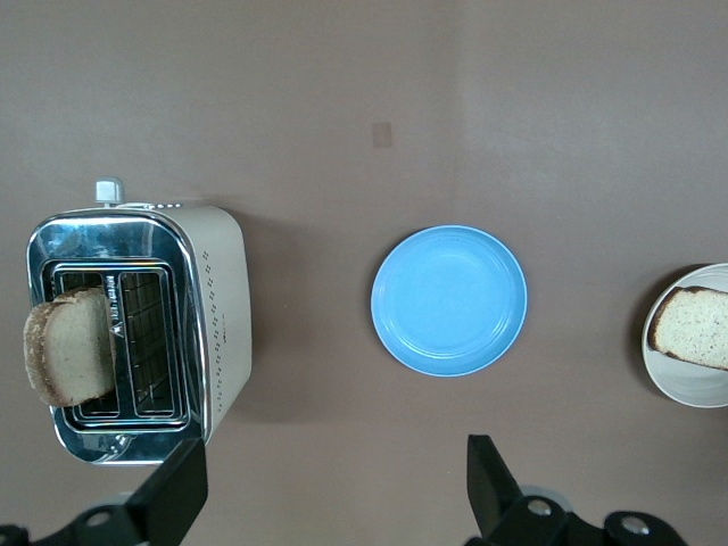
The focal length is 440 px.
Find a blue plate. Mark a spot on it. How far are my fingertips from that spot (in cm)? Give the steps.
Where the fingertips would meet: pixel (340, 444), depth ≈ 16.4 cm
Blue plate: pixel (448, 295), depth ≈ 57.7 cm
Forward = object depth − fingertip depth = 57.7 − 16.4 = 41.3 cm
Right of the fingertips ≈ 11.6 cm
Down from the fingertips ≈ -4.0 cm
Straight-line distance = √(forward² + right² + down²) = √(41.3² + 11.6² + (-4.0)²) = 43.1 cm
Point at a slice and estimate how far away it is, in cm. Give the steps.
Position in the image: (66, 336)
Edges: (63, 295), (74, 404)
Span in the image = √((74 − 63)² + (404 − 295)²) = 110 px
Actual span ≈ 9.6 cm
Depth = focal length × actual span ÷ span in the image = 440 × 9.6 ÷ 110 = 38.4 cm
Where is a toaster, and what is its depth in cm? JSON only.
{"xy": [167, 264], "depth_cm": 38.9}
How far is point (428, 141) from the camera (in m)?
0.546
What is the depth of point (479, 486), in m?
0.133
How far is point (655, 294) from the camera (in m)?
0.585
